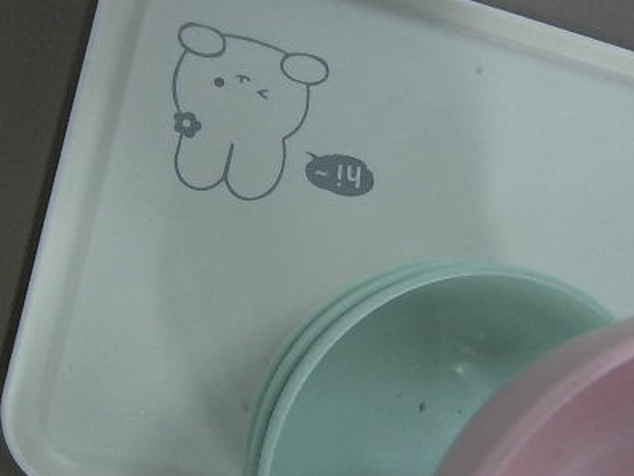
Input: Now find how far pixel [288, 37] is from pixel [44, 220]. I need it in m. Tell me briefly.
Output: Somewhere around 0.117 metres.
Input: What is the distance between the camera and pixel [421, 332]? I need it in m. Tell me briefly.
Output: 0.268 metres from the camera.
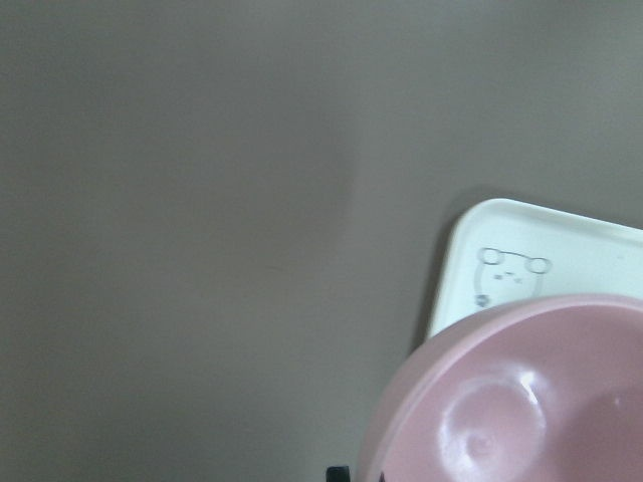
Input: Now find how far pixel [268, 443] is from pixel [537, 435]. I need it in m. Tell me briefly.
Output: Somewhere around 0.179 metres.
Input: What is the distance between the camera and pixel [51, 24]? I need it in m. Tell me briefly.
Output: 0.272 metres from the camera.
